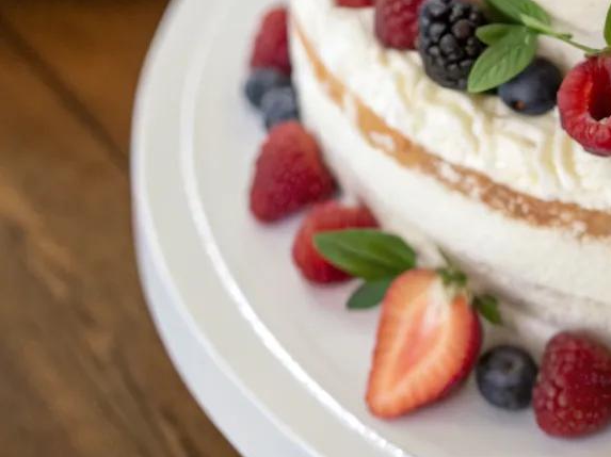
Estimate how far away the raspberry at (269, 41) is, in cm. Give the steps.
Edges: (279, 5), (268, 70)
Actual size ≈ 1.9 cm
Size in the image = √((279 - 268)² + (70 - 5)²) = 66 px
Focal length ≈ 3070 px
Distance = focal length · actual size / size in the image = 3070 · 1.9 / 66 = 88.4 cm
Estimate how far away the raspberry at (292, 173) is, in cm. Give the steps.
Edges: (249, 209), (331, 173)
Actual size ≈ 2.4 cm
Size in the image = √((331 - 249)² + (209 - 173)²) = 90 px
Distance = focal length · actual size / size in the image = 3070 · 2.4 / 90 = 81.9 cm
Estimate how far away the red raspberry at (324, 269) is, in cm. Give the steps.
Edges: (355, 203), (314, 286)
Actual size ≈ 2.4 cm
Size in the image = √((355 - 314)² + (286 - 203)²) = 93 px
Distance = focal length · actual size / size in the image = 3070 · 2.4 / 93 = 79.2 cm
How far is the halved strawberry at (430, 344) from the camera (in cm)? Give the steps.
Edges: (421, 267), (421, 411)
Actual size ≈ 3.6 cm
Size in the image = 411 - 267 = 144 px
Distance = focal length · actual size / size in the image = 3070 · 3.6 / 144 = 76.8 cm
